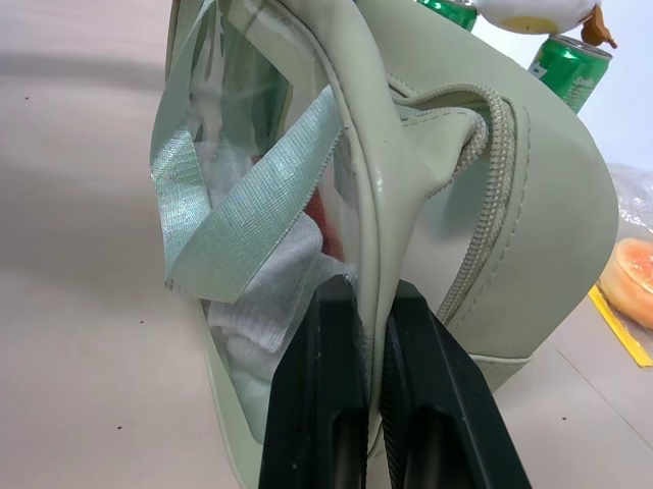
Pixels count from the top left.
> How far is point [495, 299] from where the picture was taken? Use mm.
~96 mm.
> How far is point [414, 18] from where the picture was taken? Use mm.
~125 mm.
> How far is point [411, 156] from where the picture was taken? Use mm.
~76 mm.
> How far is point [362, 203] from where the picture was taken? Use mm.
~70 mm.
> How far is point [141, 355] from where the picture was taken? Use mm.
~187 mm.
